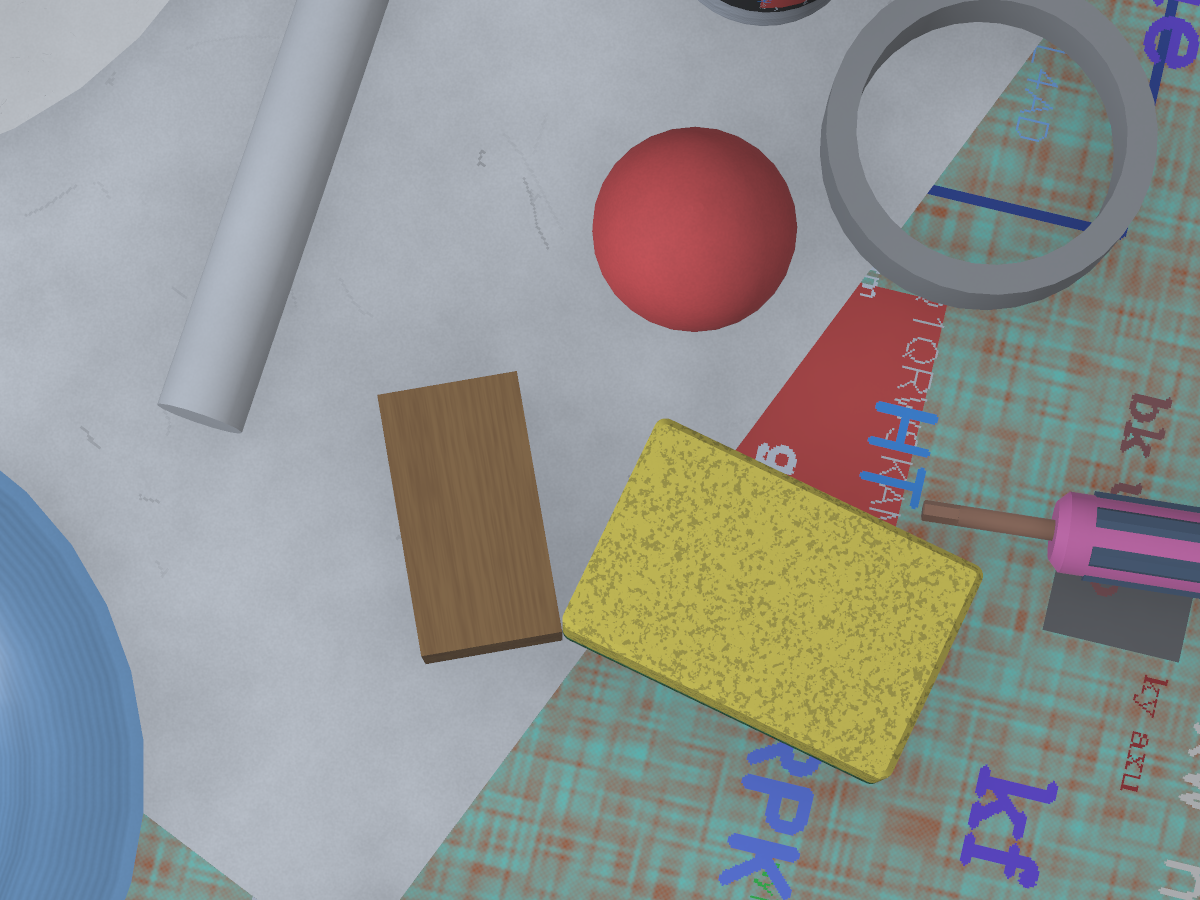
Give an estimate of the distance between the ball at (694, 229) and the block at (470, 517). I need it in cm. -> 10.0
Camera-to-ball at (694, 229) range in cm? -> 90.5
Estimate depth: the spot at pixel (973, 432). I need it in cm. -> 95.5
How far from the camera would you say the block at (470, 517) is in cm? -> 92.1
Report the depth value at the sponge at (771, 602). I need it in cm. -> 91.1
